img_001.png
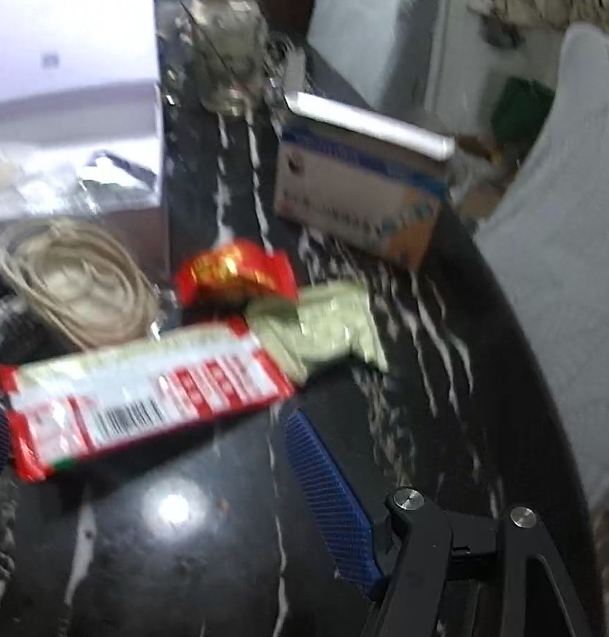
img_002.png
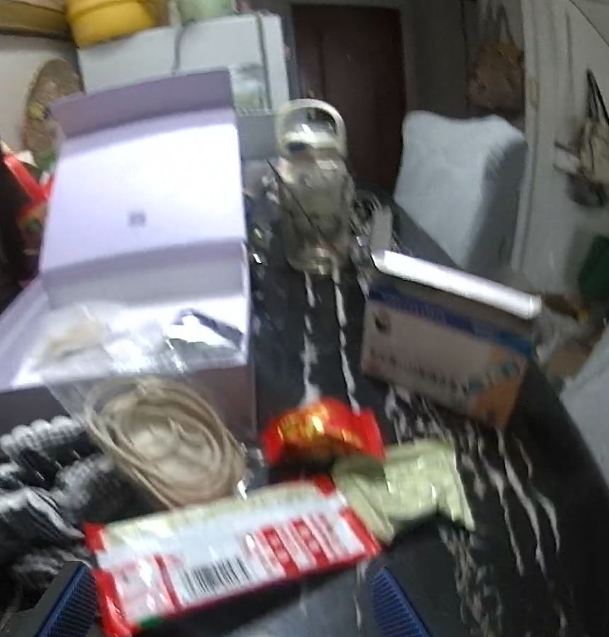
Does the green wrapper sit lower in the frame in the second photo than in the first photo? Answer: yes
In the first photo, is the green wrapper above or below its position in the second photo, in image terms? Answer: above
